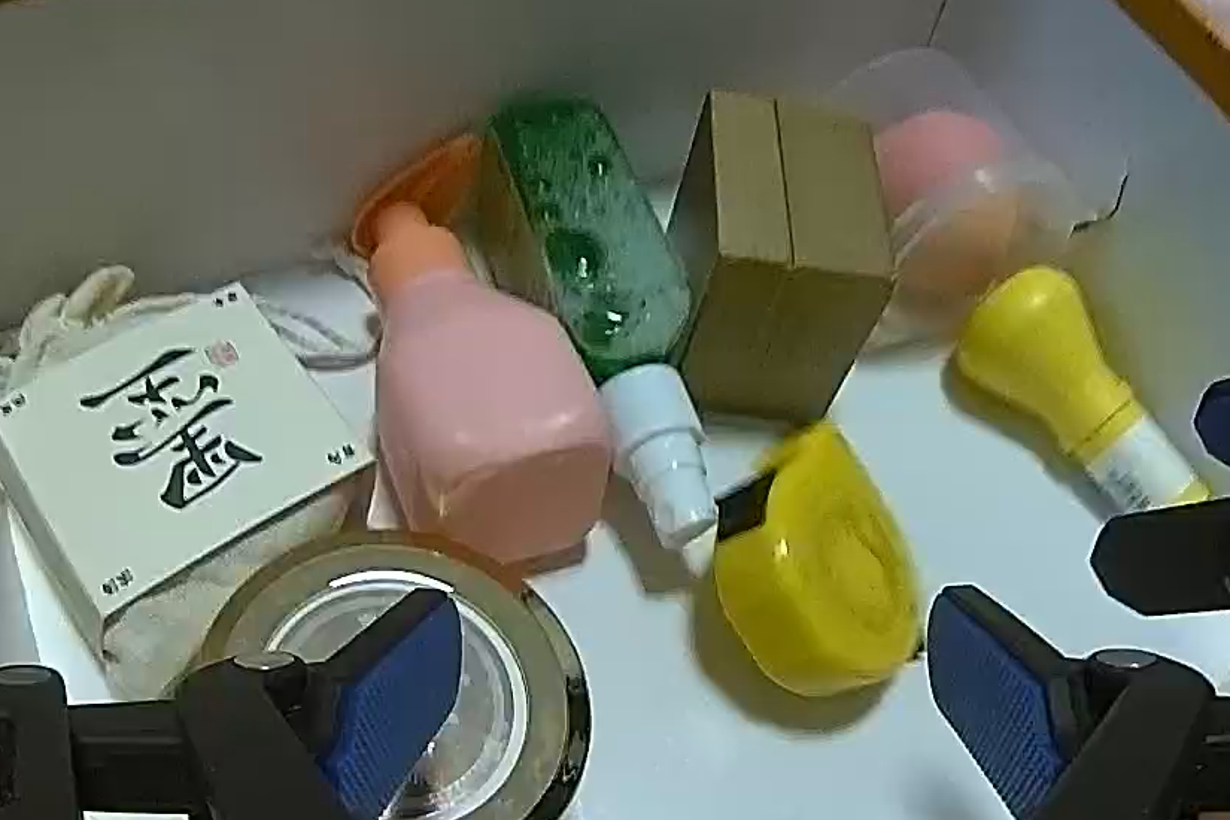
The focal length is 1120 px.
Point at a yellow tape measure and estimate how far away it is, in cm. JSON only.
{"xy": [819, 579], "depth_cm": 22.1}
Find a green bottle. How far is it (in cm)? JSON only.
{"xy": [591, 245], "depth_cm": 25.9}
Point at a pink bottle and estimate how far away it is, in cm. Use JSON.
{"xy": [477, 397], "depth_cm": 22.3}
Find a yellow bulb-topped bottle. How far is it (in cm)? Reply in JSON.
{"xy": [1045, 364], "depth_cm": 29.3}
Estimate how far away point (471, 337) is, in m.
0.234
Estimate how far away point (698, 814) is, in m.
0.224
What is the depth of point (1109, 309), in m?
0.309
